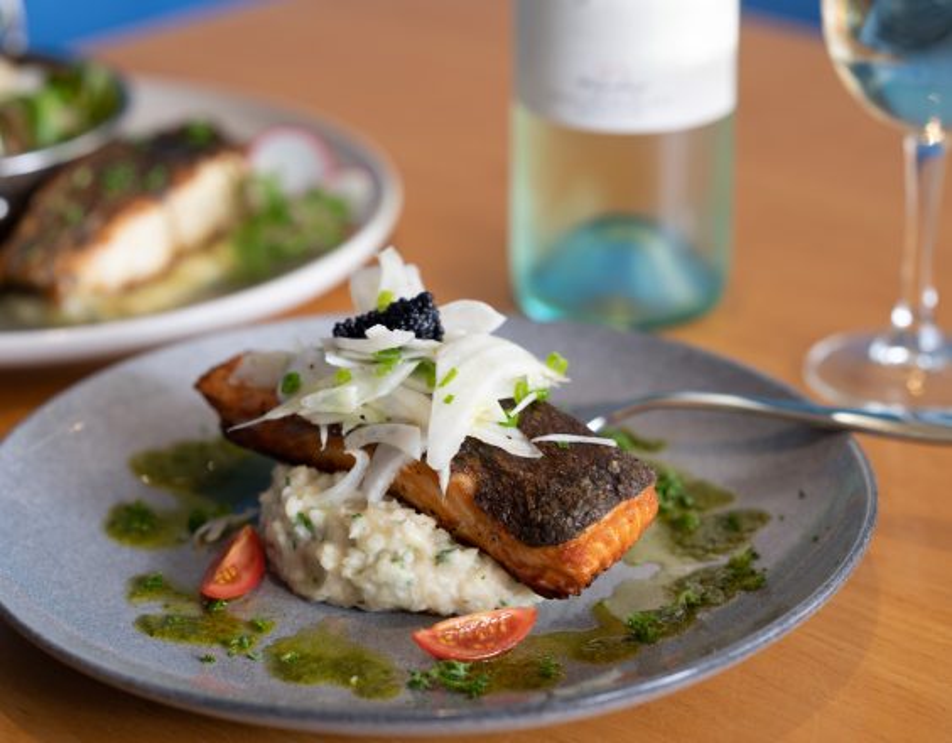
> What's the actual width across the wine glass stem?
1.0cm
> Give an estimate of the overall length of the radish slice at (292, 157).
Options: 6.6cm | 11.2cm | 18.9cm | 3.9cm
3.9cm
> Width of the salmon fillet at (483, 488) please.
Options: 2.9cm | 6.1cm | 4.2cm
4.2cm
> Tell me the actual length of the cherry tomato half at (476, 634).
Options: 3.2cm | 5.5cm
3.2cm
> Tell me the distance between the camera and the radish slice at (292, 157).
Options: 101.7cm | 178.1cm | 33.2cm | 58.1cm
101.7cm
> Not the pixel distance, the real one: how far is the creamy risotto at (373, 551) from the salmon fillet at (483, 488)?
Options: 11.4cm | 3.5cm | 20.6cm | 6.3cm
3.5cm
> Depth check: which is nearer the camera, the wine glass stem or the salmon fillet at (483, 488)?
Options: the wine glass stem | the salmon fillet
the salmon fillet
> The salmon fillet at (483, 488) — real length?
Options: 6.9cm | 44.4cm | 12.8cm | 23.8cm
12.8cm
